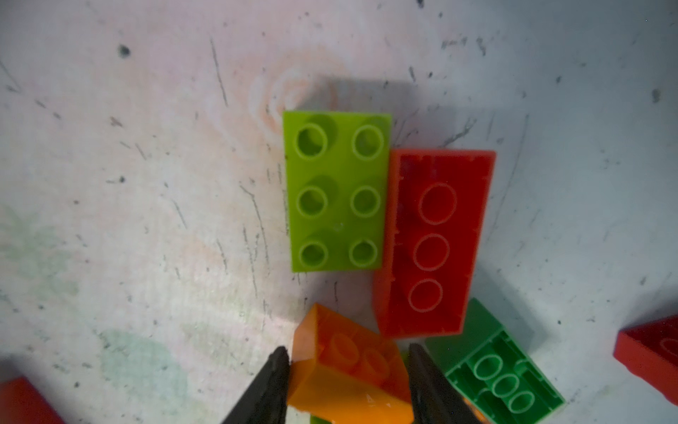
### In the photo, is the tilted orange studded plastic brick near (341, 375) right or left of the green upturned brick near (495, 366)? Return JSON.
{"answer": "left"}

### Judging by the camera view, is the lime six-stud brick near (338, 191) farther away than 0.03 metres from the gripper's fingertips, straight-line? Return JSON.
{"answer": true}

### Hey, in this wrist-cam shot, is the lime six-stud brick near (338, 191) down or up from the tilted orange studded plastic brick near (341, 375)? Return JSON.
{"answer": "up"}

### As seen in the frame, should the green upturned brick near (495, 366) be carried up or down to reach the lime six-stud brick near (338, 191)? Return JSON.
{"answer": "up"}

